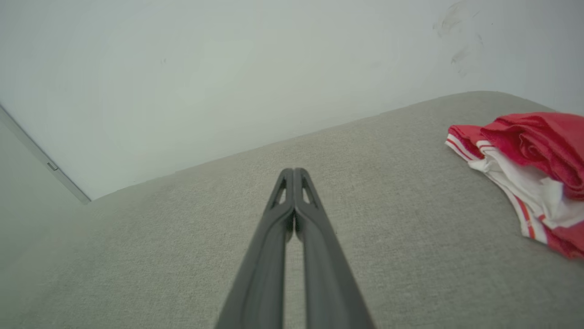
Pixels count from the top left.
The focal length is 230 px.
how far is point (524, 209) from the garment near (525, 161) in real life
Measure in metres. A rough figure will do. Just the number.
0.05
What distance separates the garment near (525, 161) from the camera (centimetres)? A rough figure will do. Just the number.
20
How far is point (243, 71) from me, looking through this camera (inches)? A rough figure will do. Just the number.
24
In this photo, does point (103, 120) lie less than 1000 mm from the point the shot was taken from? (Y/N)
Y
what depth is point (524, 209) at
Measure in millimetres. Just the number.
189
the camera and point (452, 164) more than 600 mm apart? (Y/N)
N
